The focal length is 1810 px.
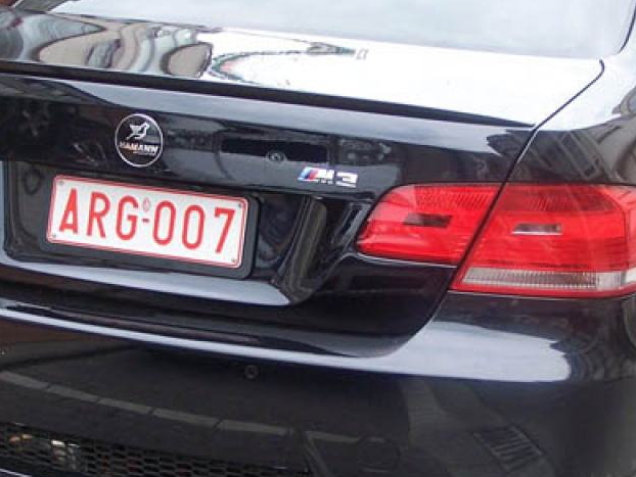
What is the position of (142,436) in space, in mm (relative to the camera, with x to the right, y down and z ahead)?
(-324, 366, 3351)

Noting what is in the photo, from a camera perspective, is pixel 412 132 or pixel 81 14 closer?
pixel 412 132

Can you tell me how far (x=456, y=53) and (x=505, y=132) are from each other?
1.38 ft

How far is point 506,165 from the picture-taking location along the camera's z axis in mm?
3164

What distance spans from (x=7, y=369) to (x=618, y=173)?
47.1 inches

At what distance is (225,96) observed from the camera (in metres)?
3.30

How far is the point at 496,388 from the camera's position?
124 inches

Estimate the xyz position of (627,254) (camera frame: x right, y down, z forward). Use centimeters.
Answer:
(55, 3, 323)

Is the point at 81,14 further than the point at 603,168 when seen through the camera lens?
Yes

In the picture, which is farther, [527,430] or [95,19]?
[95,19]

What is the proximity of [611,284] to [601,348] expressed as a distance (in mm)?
116

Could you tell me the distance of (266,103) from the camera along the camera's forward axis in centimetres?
327

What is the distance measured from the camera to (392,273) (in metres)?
3.18

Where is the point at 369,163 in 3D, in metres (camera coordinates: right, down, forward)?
(0.09, -0.13, 3.18)

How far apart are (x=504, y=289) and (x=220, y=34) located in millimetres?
863

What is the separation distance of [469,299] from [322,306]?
0.26 meters

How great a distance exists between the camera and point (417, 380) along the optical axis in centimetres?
315

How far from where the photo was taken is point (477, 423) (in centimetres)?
316

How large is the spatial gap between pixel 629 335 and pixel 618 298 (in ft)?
0.24

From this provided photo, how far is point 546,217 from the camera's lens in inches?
125

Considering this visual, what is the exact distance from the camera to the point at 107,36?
3.63 m
